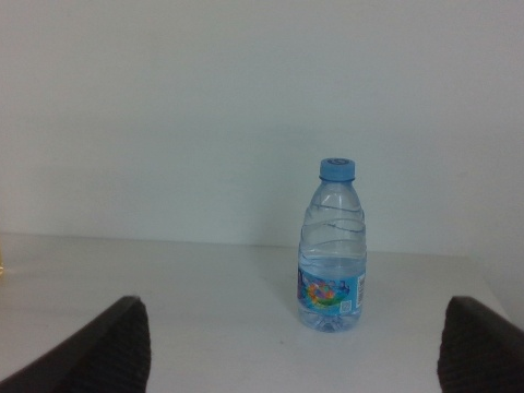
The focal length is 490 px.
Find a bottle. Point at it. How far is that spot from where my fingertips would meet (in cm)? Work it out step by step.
Where the fingertips would meet: pixel (300, 328), depth: about 11.9 cm
Bottle: pixel (332, 255), depth: about 45.9 cm
Ahead = object depth - fingertip depth = 45.9 - 11.9 = 34.0 cm
Right of the fingertips: about 4.9 cm
Down from the fingertips: about 2.3 cm
Straight-line distance = sqrt(ahead^2 + right^2 + down^2) = sqrt(34.0^2 + 4.9^2 + 2.3^2) = 34.4 cm
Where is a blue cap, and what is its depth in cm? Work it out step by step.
Location: (336, 170)
Opposite edges: (320, 170), (354, 170)
Size in the image = 354 - 320 = 34 px
Actual size: about 3.0 cm
Depth = focal length * actual size / size in the image = 490 * 3.0 / 34 = 43.2 cm
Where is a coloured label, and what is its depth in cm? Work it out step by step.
Location: (332, 296)
Opposite edges: (298, 290), (363, 295)
Size in the image = sqrt((363 - 298)^2 + (295 - 290)^2) = 65 px
Actual size: about 6.3 cm
Depth = focal length * actual size / size in the image = 490 * 6.3 / 65 = 47.5 cm
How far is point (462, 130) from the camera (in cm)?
60.9
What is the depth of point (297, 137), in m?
0.629
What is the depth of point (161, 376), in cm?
41.9
